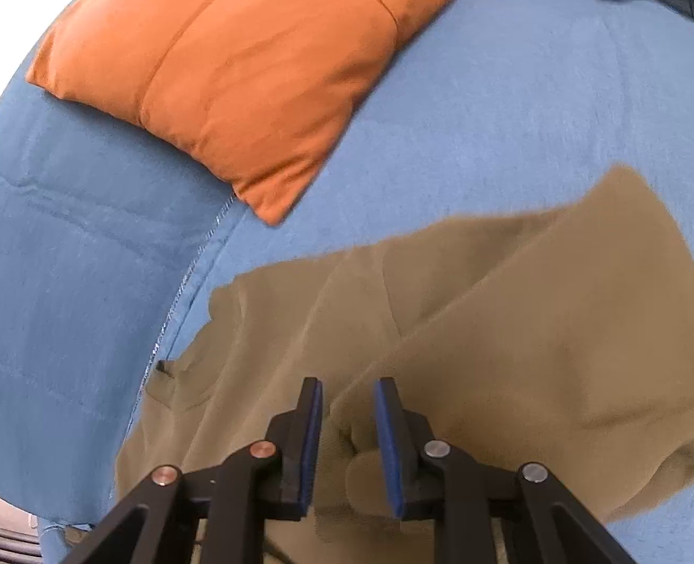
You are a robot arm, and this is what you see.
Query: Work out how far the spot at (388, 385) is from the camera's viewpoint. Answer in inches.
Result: 4.3
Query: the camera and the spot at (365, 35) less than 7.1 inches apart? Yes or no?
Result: no
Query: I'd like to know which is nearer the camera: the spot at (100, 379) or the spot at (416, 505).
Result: spot at (416, 505)
